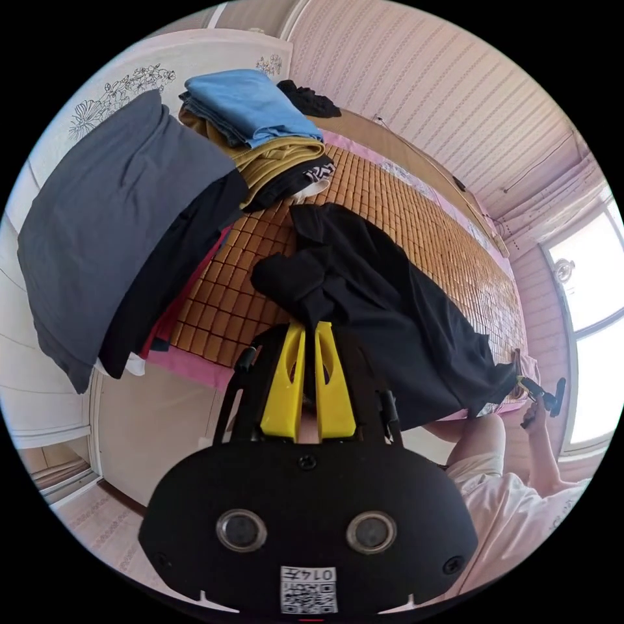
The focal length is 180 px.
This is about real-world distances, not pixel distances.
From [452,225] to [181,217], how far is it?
43.51 inches

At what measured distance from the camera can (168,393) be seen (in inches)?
26.19

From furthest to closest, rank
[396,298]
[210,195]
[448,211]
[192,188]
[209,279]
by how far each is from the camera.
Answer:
[448,211], [396,298], [209,279], [210,195], [192,188]

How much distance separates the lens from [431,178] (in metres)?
0.885

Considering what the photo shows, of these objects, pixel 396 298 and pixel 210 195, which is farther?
pixel 396 298

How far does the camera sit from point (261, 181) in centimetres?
29.6

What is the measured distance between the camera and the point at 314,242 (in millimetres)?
335

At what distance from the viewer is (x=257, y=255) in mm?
354

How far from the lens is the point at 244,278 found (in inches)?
13.06

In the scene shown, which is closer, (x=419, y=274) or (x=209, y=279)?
(x=209, y=279)

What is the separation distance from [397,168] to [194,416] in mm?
1622

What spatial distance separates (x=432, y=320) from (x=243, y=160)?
1.736 feet

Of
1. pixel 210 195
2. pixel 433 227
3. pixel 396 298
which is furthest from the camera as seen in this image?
pixel 433 227

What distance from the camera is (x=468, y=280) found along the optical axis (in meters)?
0.619

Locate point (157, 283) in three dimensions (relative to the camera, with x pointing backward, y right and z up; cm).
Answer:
(-16.5, -18.3, 4.1)

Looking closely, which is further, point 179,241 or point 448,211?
point 448,211

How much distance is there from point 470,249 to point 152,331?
1249 millimetres

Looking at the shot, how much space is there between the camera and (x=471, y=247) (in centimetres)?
73.9

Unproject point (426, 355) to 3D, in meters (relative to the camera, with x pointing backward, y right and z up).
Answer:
(-0.390, 0.269, -0.087)

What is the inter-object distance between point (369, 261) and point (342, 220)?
11.3cm

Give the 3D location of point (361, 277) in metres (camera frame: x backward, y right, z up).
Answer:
(-0.365, 0.096, 0.086)

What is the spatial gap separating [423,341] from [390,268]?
193mm

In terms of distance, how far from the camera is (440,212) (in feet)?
2.350
